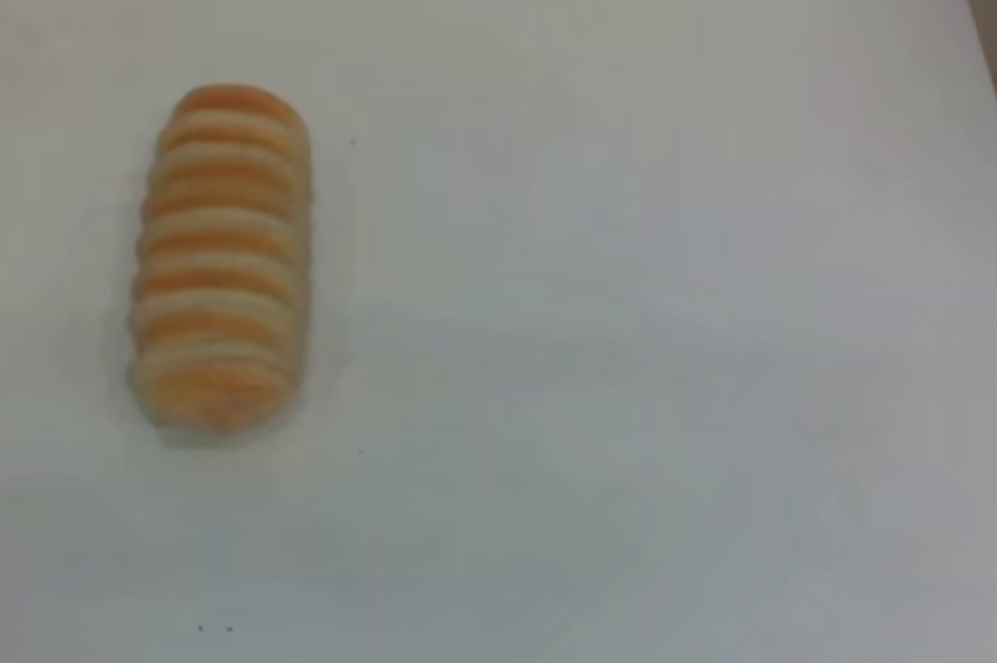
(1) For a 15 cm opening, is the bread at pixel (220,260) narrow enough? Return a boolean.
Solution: true
